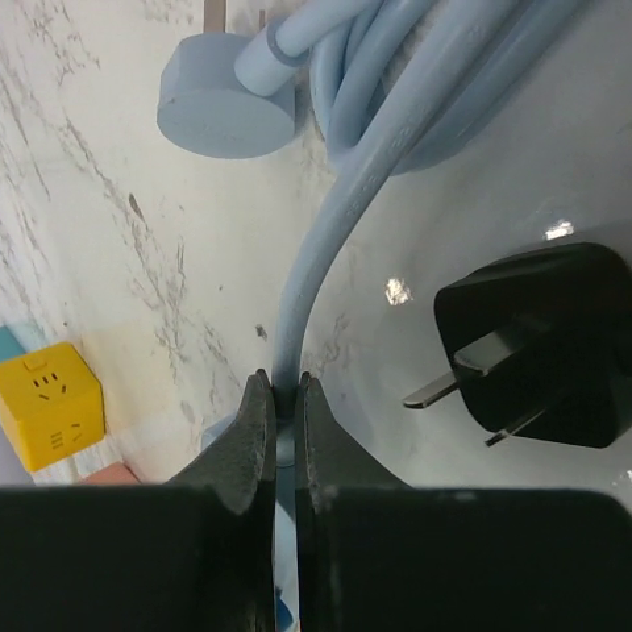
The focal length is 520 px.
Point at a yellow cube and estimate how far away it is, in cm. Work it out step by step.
Location: (49, 394)
Edge pixels: (32, 353), (68, 454)
Size in pixels = √((68 - 32)² + (454 - 353)²) = 107 px
True size ≈ 7.9 cm
Depth = focal length · true size / size in pixels = 520 · 7.9 / 107 = 38.4 cm
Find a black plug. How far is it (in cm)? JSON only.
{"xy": [560, 358], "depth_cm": 9.0}
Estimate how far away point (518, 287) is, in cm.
9.6
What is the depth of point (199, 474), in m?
0.080
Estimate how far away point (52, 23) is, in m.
0.244
